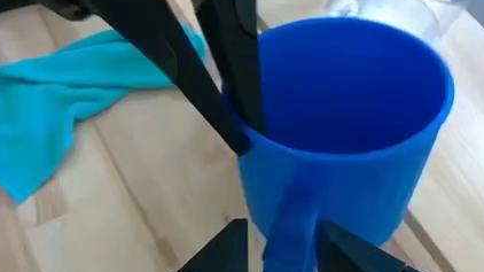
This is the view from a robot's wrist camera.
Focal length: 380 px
Operator: gripper pushed 20 cm where it points... still short of the teal cloth at column 10, row 108?
Robot: Yes
Operator: Sideways, where's the blue cup at column 357, row 82 compared to the fingertips in centimetres?
Robot: Right 3.7 cm
Operator: What forward advance puts the fingertips level with the blue cup at column 357, row 82 in centimetres?
Robot: ~8.2 cm
Operator: By how much, and which way, is the teal cloth at column 10, row 108 off to the side of the gripper in centimetres?
Robot: Left 26.2 cm
